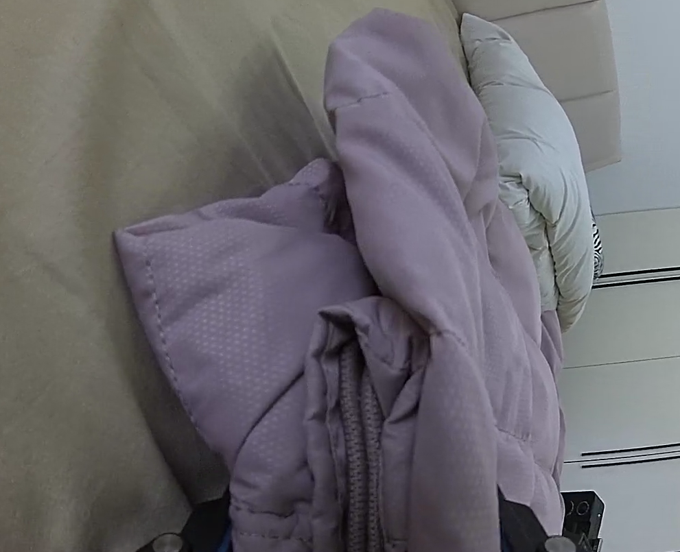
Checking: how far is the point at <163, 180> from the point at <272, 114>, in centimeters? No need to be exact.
approx. 7 centimeters
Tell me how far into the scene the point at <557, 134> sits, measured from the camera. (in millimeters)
approx. 930 millimeters
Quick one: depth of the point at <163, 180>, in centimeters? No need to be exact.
approx. 11 centimeters
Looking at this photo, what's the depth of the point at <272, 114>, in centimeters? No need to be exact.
approx. 16 centimeters
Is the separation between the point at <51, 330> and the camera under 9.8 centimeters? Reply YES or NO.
YES
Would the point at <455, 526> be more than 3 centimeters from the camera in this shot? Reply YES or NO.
YES
